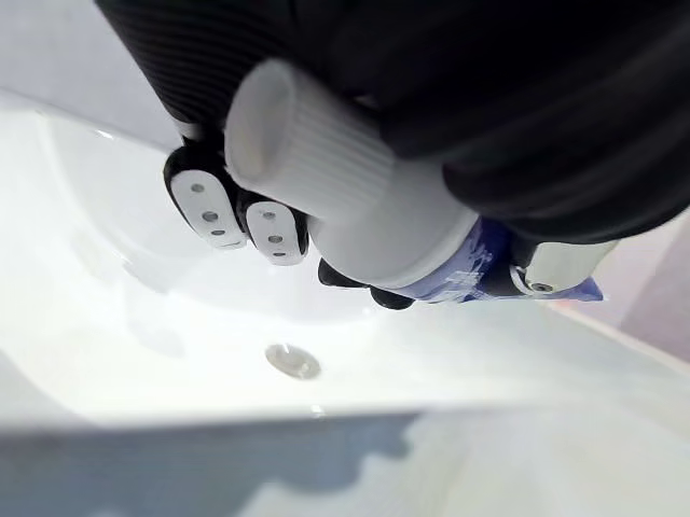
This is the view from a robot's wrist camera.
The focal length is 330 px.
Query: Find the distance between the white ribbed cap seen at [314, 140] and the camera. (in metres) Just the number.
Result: 0.059
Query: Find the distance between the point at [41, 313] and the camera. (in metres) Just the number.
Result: 0.127
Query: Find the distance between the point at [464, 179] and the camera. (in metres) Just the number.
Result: 0.061
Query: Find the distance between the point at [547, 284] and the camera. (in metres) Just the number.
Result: 0.097
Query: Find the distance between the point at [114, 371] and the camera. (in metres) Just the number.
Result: 0.127
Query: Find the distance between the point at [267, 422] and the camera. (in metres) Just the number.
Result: 0.140
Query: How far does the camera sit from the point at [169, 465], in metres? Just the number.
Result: 0.105
